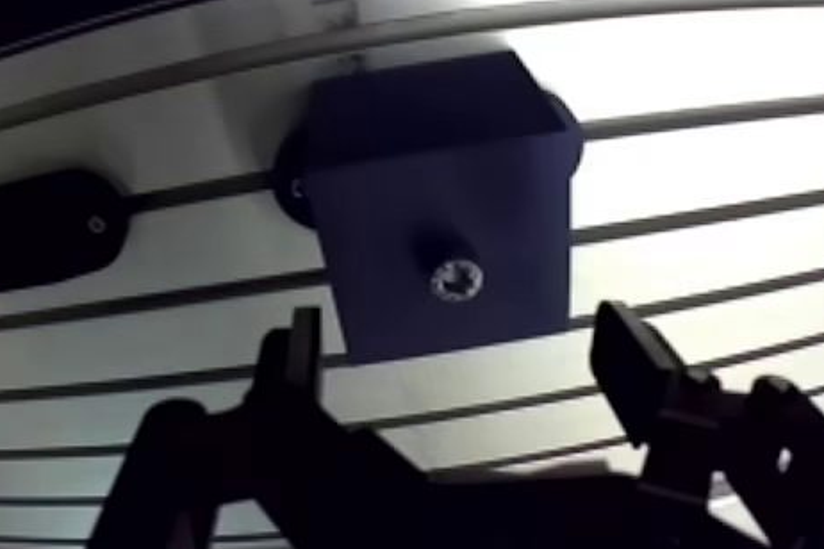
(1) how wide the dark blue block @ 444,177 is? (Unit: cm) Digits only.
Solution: 8
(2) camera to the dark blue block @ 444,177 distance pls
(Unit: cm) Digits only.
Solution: 19
